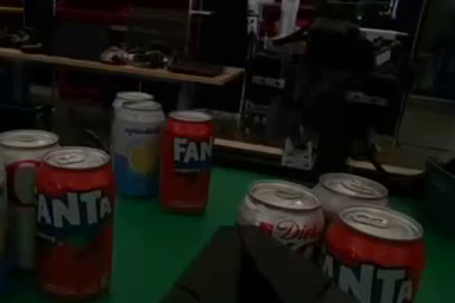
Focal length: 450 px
Q: Please tell me the depth of the red can at pixel (187,143) as seen from the camera. I need it in cm.
A: about 54.5 cm
Q: What's the fingertip-to-target distance if the target is the silver can at pixel (25,145)? I need it in cm.
A: about 32.0 cm
